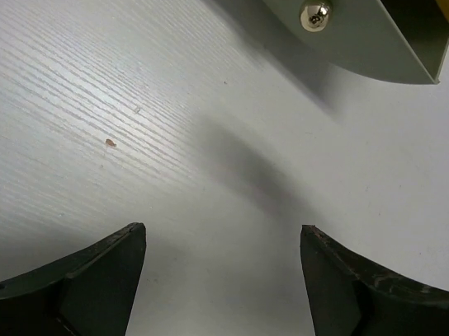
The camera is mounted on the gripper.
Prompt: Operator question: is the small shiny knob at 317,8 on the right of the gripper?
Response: yep

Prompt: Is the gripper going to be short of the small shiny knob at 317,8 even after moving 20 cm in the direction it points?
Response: nope

